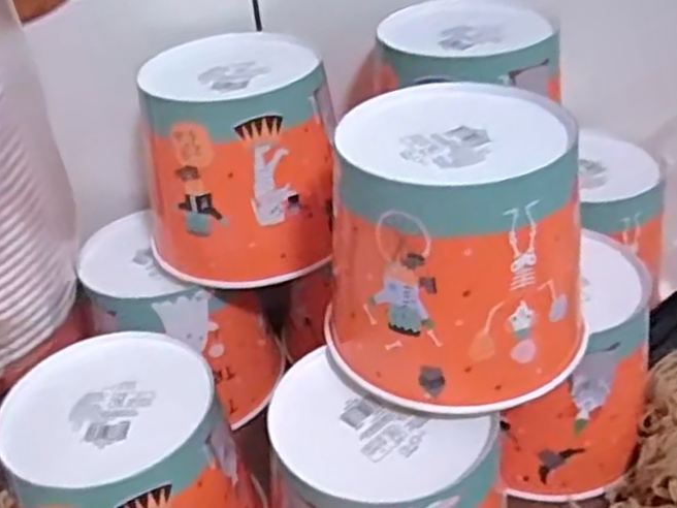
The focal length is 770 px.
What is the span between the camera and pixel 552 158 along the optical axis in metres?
0.40

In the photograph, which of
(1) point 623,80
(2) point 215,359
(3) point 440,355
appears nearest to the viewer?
(3) point 440,355

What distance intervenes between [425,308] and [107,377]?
0.22m

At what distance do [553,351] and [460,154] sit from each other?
0.12m

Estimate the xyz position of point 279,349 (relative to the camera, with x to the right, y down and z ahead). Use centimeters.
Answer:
(-5.4, 8.7, 69.5)

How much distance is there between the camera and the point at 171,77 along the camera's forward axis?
0.54 m

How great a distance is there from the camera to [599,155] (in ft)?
2.26

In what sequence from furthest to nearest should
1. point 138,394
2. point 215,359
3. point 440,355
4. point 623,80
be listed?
1. point 623,80
2. point 215,359
3. point 138,394
4. point 440,355

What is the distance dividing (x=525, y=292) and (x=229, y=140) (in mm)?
215

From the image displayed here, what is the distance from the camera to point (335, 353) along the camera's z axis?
18.98 inches

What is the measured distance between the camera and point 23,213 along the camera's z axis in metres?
0.49

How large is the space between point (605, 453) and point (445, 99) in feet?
0.89

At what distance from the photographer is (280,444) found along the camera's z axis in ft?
1.40

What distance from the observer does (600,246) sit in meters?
0.54

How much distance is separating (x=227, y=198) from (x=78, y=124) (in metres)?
0.29

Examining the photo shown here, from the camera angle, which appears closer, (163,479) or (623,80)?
(163,479)

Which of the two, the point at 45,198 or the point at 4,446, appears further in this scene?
the point at 45,198

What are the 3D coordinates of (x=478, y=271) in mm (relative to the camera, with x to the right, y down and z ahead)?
(71, 9, 391)

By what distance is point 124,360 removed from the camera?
50.6cm

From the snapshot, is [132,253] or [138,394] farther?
[132,253]

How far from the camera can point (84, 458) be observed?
436mm

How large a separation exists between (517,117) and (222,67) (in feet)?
0.73

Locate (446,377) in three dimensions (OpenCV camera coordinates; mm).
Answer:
(60, 68, 426)
